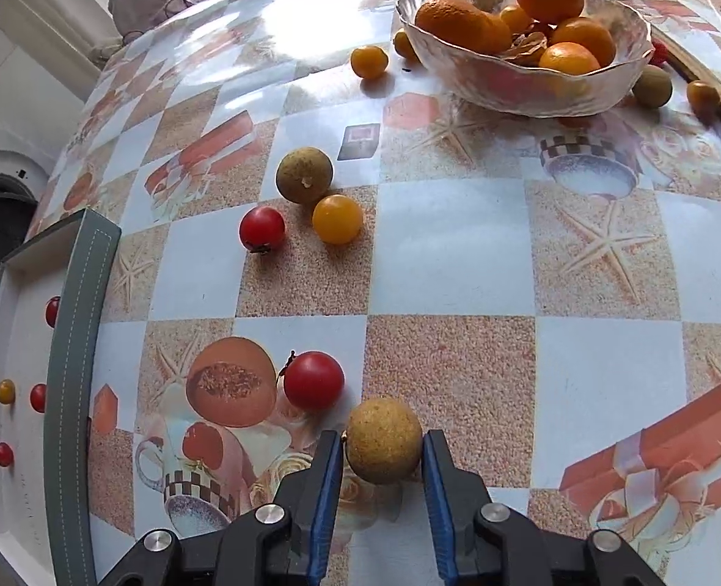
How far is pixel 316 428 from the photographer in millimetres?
143

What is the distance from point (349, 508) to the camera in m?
0.127

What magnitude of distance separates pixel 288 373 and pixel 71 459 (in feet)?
0.573

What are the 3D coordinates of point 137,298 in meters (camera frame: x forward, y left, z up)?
(0.203, 0.137, 0.001)

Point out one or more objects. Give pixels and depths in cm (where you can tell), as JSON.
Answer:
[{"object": "glass bowl", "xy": [518, 91]}, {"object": "tan longan", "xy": [384, 440], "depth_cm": 10.4}, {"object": "tray", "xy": [75, 371], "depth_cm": 18.6}, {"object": "red tomato", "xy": [313, 380], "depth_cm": 13.1}]

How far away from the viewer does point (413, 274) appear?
0.499 ft

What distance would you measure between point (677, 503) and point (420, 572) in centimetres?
10.7

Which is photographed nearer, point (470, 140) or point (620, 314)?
point (620, 314)

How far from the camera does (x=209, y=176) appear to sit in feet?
0.707

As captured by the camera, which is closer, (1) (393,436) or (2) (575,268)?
(1) (393,436)

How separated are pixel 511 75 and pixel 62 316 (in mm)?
268

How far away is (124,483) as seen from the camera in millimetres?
166

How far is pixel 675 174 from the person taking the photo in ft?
0.426

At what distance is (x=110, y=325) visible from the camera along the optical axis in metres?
0.206

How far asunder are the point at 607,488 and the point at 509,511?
0.221 feet

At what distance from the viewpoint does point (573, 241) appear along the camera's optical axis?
13.6 centimetres

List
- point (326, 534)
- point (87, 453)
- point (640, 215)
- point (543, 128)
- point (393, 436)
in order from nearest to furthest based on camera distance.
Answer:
point (326, 534), point (393, 436), point (640, 215), point (543, 128), point (87, 453)

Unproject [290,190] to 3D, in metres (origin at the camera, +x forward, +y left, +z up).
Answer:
(0.166, 0.032, 0.047)
